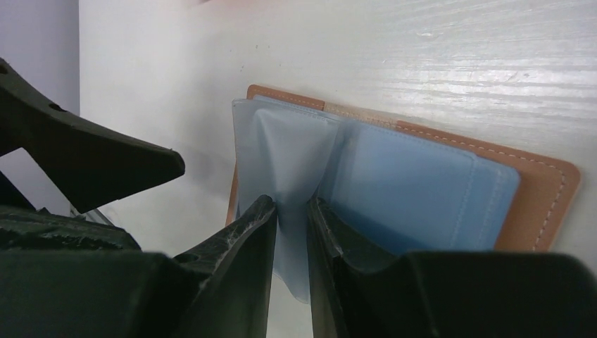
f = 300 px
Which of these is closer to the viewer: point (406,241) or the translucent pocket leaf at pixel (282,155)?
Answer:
It's point (406,241).
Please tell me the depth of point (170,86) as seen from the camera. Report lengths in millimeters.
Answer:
Maybe 273mm.
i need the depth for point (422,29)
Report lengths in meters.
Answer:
It's about 0.119m away.
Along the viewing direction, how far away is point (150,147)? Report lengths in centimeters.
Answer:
It's roughly 18.2cm from the lens.
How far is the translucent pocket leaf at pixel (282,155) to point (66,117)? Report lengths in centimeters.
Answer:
About 12.8cm.
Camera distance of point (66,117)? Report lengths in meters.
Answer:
The camera is 0.172m from point (66,117).
